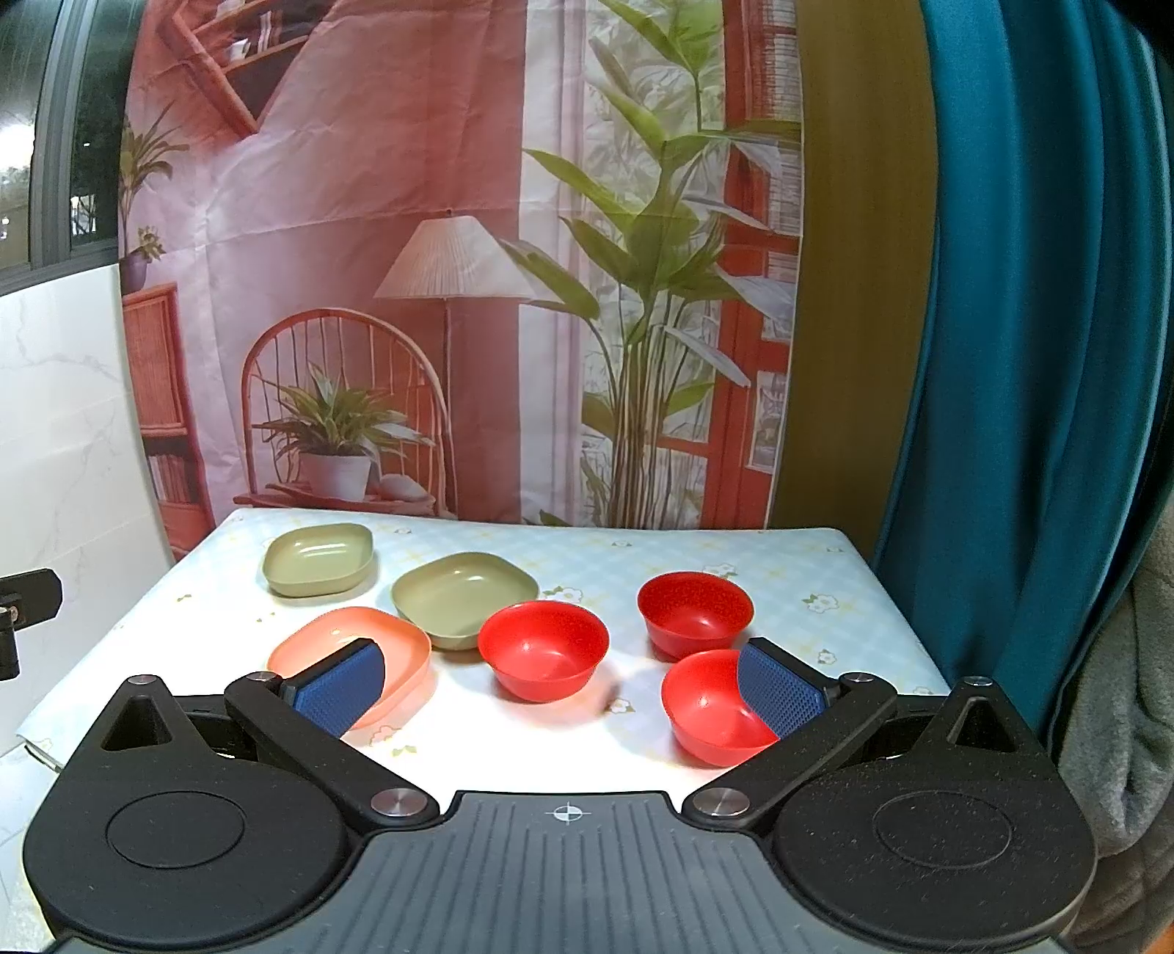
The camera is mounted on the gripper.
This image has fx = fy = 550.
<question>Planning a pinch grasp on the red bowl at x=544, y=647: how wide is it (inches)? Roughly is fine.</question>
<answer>4 in</answer>
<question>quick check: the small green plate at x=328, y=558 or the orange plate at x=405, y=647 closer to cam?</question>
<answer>the orange plate</answer>
